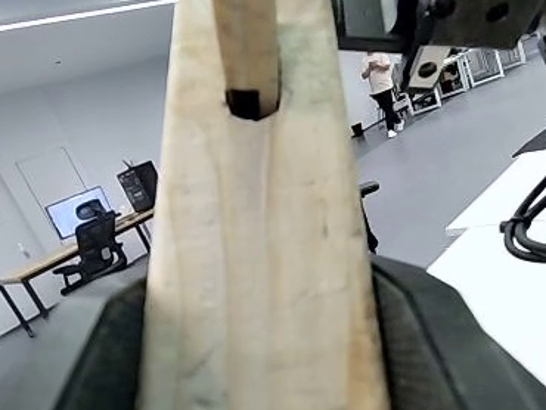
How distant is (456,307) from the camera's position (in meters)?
0.066

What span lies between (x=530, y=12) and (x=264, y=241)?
12.9 cm

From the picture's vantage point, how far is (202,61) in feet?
0.317

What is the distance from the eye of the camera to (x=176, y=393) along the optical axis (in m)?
0.067

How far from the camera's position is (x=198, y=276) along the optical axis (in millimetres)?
76

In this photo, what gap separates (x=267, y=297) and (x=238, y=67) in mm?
43

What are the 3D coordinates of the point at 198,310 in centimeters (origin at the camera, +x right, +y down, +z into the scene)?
(-1.3, 1.8, 7.4)

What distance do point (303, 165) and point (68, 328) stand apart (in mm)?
50

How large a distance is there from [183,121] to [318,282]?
0.042 metres

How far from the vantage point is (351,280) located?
0.076 meters

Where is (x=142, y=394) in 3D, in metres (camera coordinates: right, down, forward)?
(-0.021, 0.030, 0.066)

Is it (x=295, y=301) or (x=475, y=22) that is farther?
(x=475, y=22)

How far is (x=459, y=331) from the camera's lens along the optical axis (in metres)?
0.062

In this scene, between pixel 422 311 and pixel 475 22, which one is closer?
pixel 422 311

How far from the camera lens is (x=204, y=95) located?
9.3cm

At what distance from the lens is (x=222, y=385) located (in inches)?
2.67

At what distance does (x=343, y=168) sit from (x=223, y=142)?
0.93 inches

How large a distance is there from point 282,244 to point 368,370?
0.025 metres

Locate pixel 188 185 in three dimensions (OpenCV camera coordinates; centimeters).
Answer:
(-1.6, -0.4, 8.4)

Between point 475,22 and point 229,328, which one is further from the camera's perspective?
point 475,22

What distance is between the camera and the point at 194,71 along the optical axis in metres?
0.096
